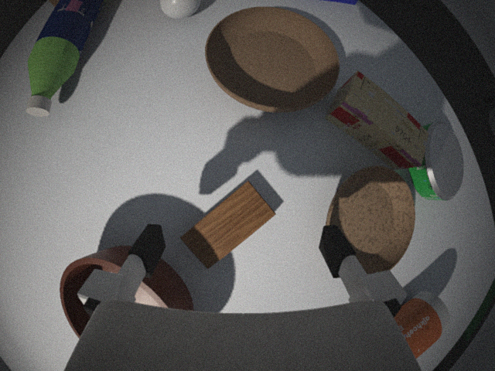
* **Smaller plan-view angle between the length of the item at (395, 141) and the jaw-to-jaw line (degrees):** 29
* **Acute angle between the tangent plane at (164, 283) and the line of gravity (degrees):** 2
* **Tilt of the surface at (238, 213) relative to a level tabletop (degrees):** 0
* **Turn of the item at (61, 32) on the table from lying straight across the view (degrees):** 89
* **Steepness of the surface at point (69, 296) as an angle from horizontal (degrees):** 89
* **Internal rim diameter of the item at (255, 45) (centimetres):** 11
